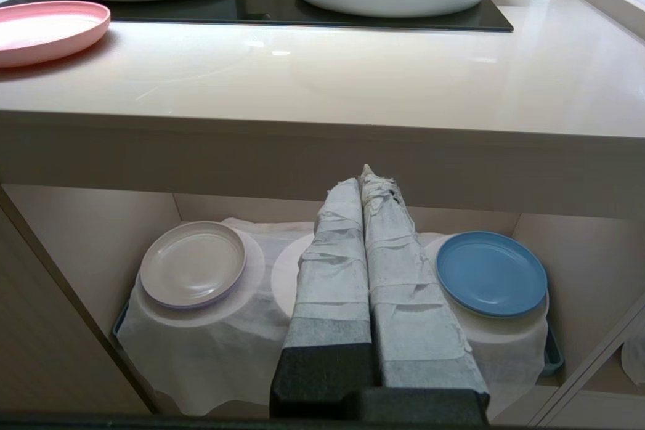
<question>Where would the cream plate at (193, 259) land, bottom or top, once the image is given a quarter-turn counterclockwise?</question>
<answer>bottom</answer>
<question>Suppose a robot drags the blue plate at (491, 271) a little to the left. Relative to the image, is that toward the centre or away from the centre?</question>
<answer>toward the centre</answer>
<question>From the middle of the image, which direction, left or right, should a sideways sweep go so that it reaches the border having never met the white cloth at (204, 350)?</question>
<answer>right</answer>
